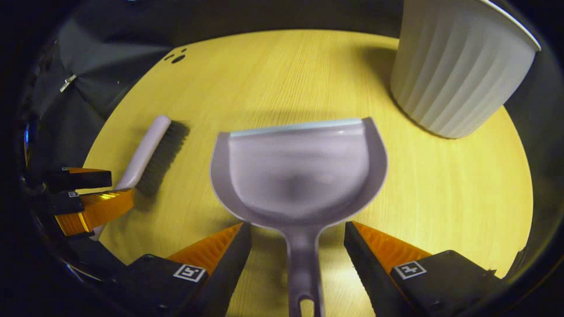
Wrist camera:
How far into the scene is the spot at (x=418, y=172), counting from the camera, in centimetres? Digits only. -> 18
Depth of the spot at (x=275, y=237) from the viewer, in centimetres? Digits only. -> 17
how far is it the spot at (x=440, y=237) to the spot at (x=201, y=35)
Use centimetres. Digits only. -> 75
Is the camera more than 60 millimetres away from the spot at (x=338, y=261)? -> yes
